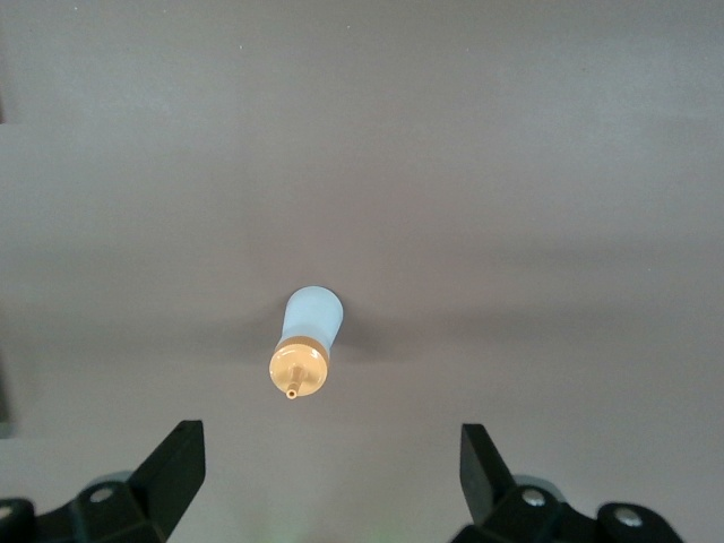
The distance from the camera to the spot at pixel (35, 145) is 49.7 cm.
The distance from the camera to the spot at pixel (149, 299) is 54.4 cm.
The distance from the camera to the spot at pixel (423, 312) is 55.0 cm.
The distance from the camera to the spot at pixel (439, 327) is 55.6 cm.
